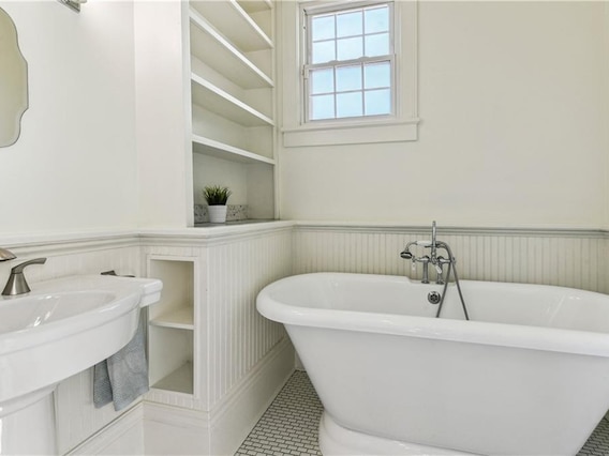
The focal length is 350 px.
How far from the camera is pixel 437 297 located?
1.90 metres

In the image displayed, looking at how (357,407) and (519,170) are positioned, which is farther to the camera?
(519,170)

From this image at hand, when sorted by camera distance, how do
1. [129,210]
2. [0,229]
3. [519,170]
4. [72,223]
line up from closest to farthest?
[0,229] < [72,223] < [129,210] < [519,170]

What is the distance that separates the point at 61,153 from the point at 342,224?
154 centimetres

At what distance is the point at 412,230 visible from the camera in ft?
7.13

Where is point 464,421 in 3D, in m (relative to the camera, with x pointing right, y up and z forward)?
(0.59, -0.72, 1.33)

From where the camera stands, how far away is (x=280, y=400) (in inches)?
78.8

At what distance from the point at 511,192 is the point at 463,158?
326mm

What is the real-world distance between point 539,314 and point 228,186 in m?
1.85

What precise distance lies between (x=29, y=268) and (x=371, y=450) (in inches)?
56.7

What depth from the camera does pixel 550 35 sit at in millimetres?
2010

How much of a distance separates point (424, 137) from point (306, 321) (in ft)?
4.74

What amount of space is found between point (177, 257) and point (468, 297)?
4.86 ft

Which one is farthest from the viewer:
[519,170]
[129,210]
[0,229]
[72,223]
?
[519,170]

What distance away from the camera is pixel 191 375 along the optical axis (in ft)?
5.39

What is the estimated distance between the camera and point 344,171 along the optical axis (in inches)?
92.3

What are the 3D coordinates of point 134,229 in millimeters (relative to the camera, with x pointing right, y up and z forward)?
(-722, -7, 1476)

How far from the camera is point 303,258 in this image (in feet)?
7.83

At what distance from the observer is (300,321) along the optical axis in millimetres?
1366

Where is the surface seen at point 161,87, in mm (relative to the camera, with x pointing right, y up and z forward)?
(-616, 606, 1497)

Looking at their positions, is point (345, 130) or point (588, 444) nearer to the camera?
point (588, 444)

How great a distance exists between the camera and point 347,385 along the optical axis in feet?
4.72

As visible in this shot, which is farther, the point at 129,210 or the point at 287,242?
the point at 287,242
